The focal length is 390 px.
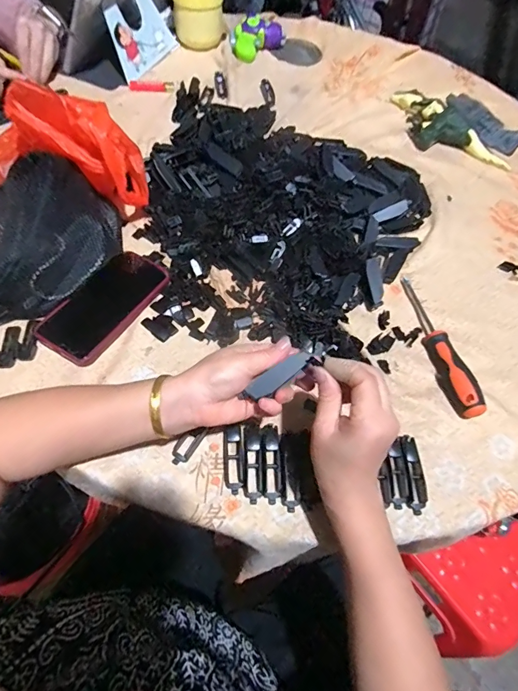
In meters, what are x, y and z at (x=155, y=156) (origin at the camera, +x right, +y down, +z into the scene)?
(-0.152, -0.276, 0.563)

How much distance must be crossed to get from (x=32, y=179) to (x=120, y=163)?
0.329 feet

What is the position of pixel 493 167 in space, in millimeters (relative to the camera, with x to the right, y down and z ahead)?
(410, -311, 674)

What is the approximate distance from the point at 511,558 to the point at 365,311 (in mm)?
518

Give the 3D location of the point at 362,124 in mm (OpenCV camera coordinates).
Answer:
(191, -407, 711)

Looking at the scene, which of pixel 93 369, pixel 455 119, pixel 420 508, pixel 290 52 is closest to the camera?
pixel 420 508

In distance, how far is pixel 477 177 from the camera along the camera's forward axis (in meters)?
0.658

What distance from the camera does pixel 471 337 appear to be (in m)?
0.497

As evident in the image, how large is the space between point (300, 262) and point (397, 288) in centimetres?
14.2

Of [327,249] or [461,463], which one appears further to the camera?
[327,249]

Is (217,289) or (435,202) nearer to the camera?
(217,289)

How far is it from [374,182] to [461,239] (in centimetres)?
15.7

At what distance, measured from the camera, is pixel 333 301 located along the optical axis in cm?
48.8

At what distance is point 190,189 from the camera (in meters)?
0.551

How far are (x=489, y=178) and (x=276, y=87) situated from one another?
1.411ft

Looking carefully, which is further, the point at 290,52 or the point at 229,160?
the point at 290,52

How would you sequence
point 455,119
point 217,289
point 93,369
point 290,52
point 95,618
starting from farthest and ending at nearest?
point 290,52, point 455,119, point 217,289, point 93,369, point 95,618

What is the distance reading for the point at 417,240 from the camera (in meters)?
0.562

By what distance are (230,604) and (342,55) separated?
1.055 m

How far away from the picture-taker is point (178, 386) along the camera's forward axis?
1.061 ft

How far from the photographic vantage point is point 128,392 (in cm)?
33.3

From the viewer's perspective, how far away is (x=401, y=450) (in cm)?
40.6

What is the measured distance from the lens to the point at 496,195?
642mm
